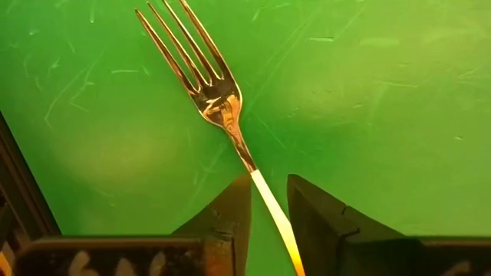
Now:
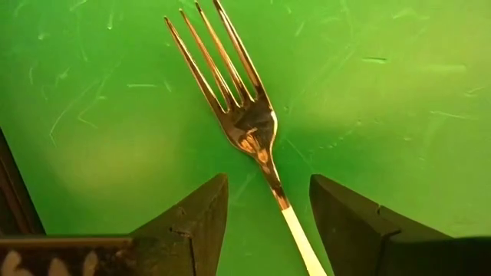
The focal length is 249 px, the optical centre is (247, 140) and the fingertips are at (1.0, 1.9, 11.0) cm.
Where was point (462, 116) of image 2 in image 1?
[401, 85]
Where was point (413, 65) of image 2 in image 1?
[355, 41]
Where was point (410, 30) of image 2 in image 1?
[351, 10]
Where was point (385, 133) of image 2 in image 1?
[336, 103]
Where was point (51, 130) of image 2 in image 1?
[47, 115]
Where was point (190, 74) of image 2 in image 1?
[163, 59]
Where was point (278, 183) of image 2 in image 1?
[245, 149]
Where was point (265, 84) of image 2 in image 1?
[229, 64]
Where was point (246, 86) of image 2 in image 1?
[213, 66]
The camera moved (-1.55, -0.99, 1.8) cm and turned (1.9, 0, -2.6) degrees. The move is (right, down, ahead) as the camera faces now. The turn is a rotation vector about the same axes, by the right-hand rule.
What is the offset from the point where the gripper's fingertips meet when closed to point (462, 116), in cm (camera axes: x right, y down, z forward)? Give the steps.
In image 1: (401, 85)
Lens distortion: small
With the camera's turn undone = (401, 85) rotated by (-1.9, 0, 2.6) degrees = (402, 101)
Parallax in x = 402 − 462 = -60 px
Pixels from centre = 402 − 247 = 155 px
Depth = (focal length × move right − pixels from centre × move ahead) ÷ parallax = (249 × (-1.55) − 155 × 1.8) ÷ (-60) = (-385.95 − 279) ÷ (-60) = -664.95 ÷ (-60) = 11.1 cm
Right of the camera = (x − centre x) × depth ÷ focal length = (462 − 247) × 11.1 ÷ 249 = 9.6 cm
Down from the camera = (y − centre y) × depth ÷ focal length = (116 − 140) × 11.1 ÷ 249 = -1.1 cm
Offset = (right, down, depth) − fingertips = (9.6, -1.1, 11.1) − (1.0, 1.9, 11.0) = (8.6, -3.0, 0.1) cm
Between the fingers? no
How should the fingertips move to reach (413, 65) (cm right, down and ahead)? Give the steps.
In image 1: (355, 41)
Lens distortion: small
With the camera's turn undone = (355, 41) rotated by (-1.9, 0, 2.6) degrees = (358, 55)
Parallax in x = 358 − 413 = -55 px
Pixels from centre = 358 − 247 = 111 px
Depth = (focal length × move right − pixels from centre × move ahead) ÷ parallax = (249 × (-1.55) − 111 × 1.8) ÷ (-55) = (-385.95 − 199.8) ÷ (-55) = -585.75 ÷ (-55) = 10.7 cm
Right of the camera = (x − centre x) × depth ÷ focal length = (413 − 247) × 10.7 ÷ 249 = 7.1 cm
Down from the camera = (y − centre y) × depth ÷ focal length = (65 − 140) × 10.7 ÷ 249 = -3.2 cm
Offset = (right, down, depth) − fingertips = (7.1, -3.2, 10.7) − (1.0, 1.9, 11.0) = (6.1, -5.1, -0.3) cm
Between the fingers? no
